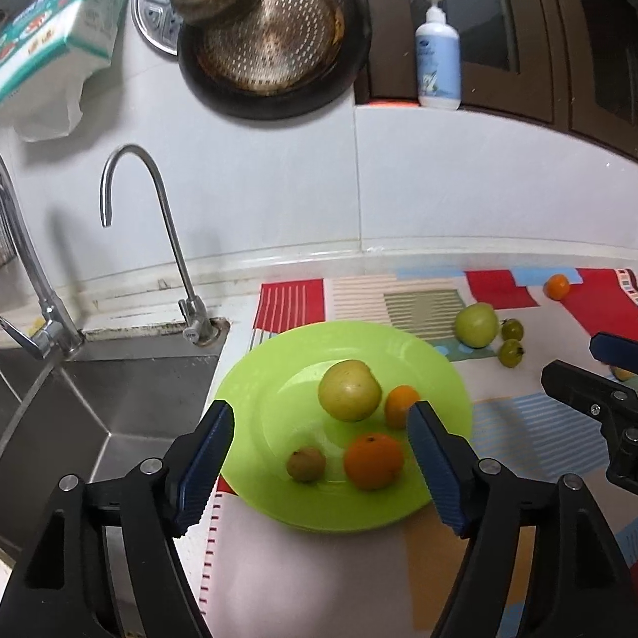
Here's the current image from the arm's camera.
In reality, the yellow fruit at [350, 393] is 4.6 centimeters wide.
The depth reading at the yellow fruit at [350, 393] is 23.0 centimeters.
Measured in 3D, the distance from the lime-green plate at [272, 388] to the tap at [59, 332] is 38.8 centimeters.
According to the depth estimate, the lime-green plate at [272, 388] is 28.7 centimeters from the camera.
